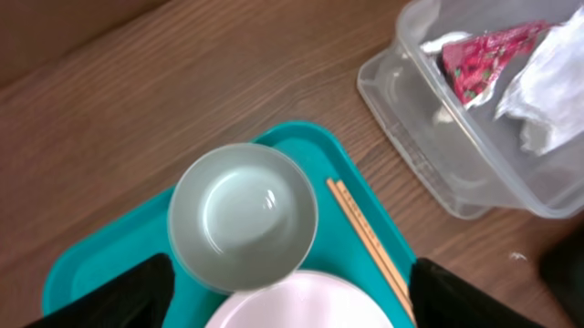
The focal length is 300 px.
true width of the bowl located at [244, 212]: 11.9 centimeters
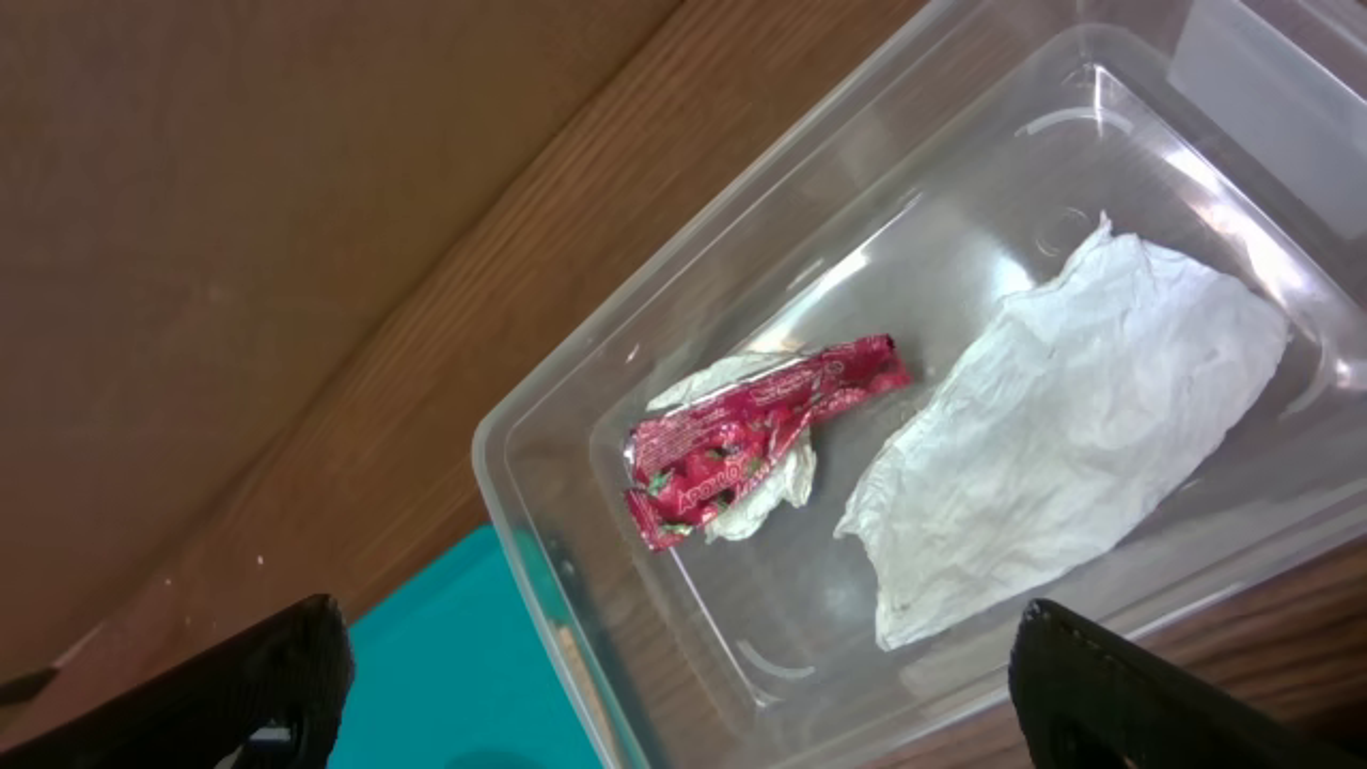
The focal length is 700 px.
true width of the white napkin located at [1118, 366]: 8.8 centimeters
